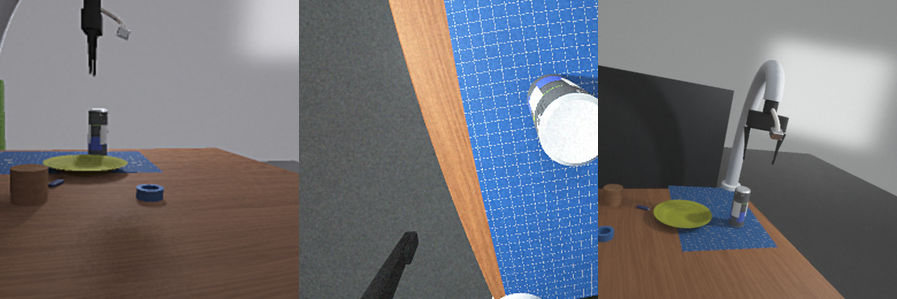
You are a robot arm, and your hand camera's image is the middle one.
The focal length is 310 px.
what is distance of the can at x=568, y=121 to the camera
No need to be exact.

192 mm.

Guess how far the spot at pixel x=453, y=149 is from the lens. No need to be exact.

358 mm.

Need depth of the spot at pixel x=532, y=192 from the camera. No need to be exact.

358 mm.

Of the spot at pixel x=321, y=146 and the spot at pixel x=467, y=82, which sits deeper in the scene?

The spot at pixel x=321, y=146.

Please identify which of the spot at pixel x=465, y=107 and the spot at pixel x=383, y=41 is nearest the camera.

The spot at pixel x=465, y=107.

Compute the depth of the spot at pixel x=575, y=250 in camera coordinates. No need to be exact.

377 mm.

